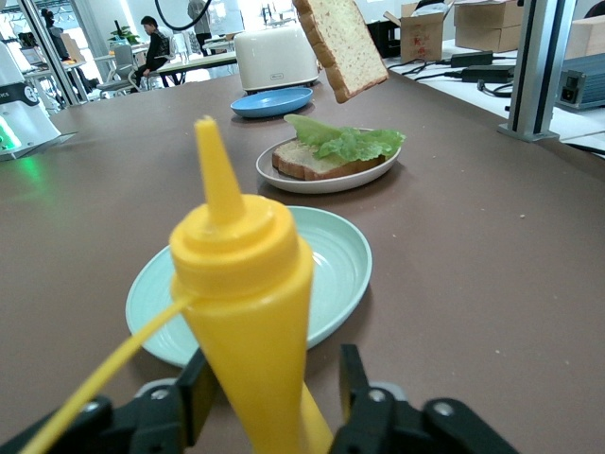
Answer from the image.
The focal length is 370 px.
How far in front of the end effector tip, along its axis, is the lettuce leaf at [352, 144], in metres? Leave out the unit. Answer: 0.321
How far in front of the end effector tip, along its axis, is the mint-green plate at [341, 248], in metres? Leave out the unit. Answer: 0.167
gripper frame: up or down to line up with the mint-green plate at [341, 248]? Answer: up
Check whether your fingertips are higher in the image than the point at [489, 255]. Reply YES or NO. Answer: NO.
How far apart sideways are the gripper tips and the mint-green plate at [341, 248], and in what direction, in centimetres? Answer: right: 4.5
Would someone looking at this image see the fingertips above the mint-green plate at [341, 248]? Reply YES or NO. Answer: NO.
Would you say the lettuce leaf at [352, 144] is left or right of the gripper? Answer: right
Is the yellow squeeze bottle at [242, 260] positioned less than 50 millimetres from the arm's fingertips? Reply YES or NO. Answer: NO.
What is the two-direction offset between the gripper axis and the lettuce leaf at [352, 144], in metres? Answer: right: 0.074 and up: 0.131
